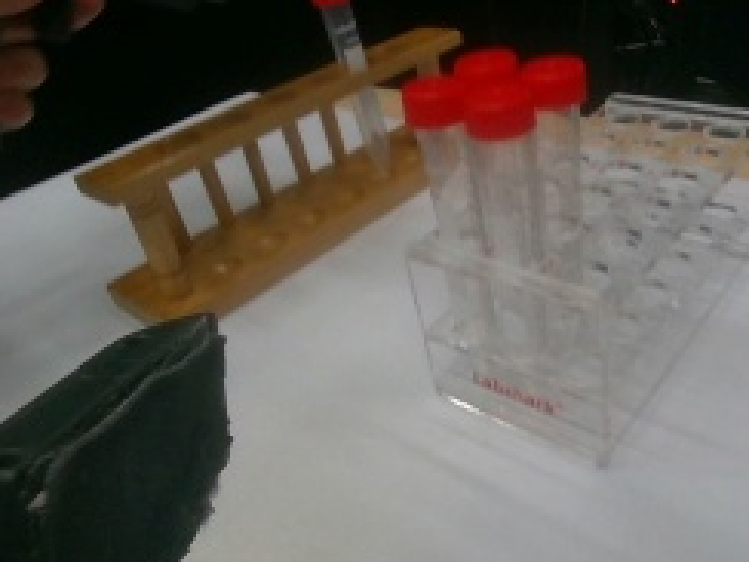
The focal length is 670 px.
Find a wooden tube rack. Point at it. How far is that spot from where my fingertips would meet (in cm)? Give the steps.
Where the fingertips would meet: at (527, 342), depth ≈ 11.2 cm
Wooden tube rack: at (207, 271), depth ≈ 35.5 cm
Ahead = object depth − fingertip depth = 35.5 − 11.2 = 24.3 cm
Right of the fingertips ≈ -15.2 cm
Down from the fingertips ≈ -2.3 cm
Total distance = √(ahead² + right² + down²) = √(24.3² + (-15.2)² + (-2.3)²) = 28.8 cm
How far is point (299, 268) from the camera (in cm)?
37.4
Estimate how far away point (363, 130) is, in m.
0.406
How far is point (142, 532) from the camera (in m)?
0.070
